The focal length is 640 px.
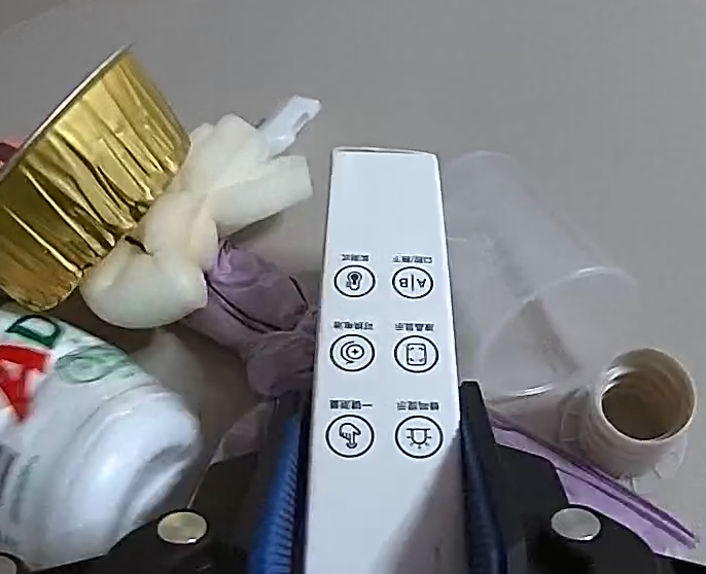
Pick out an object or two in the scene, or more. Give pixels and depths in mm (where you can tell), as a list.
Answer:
- clear plastic cup (534,266)
- gold foil cup (80,196): 137 mm
- long white carton (384,483): 101 mm
- bottle cap (645,400): 130 mm

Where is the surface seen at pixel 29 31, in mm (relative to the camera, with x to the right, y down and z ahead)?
(-201, -153, 330)

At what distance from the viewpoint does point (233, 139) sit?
7.16 inches

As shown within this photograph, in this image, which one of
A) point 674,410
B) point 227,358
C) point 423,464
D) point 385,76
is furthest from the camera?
point 385,76

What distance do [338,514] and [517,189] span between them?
133mm

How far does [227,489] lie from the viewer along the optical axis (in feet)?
0.303

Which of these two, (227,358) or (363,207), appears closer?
(363,207)

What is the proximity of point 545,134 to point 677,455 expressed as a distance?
12.2cm

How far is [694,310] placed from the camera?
16.3 centimetres

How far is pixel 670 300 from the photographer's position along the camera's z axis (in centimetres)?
16.6

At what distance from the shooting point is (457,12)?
0.887ft

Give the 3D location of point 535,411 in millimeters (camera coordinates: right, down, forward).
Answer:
(46, 32, 153)

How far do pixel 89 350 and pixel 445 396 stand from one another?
8.8 cm

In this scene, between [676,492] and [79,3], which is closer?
[676,492]

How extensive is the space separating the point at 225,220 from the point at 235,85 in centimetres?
10.4

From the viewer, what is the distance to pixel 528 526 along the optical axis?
8.2cm

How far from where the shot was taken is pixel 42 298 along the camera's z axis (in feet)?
0.486

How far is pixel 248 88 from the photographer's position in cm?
25.2
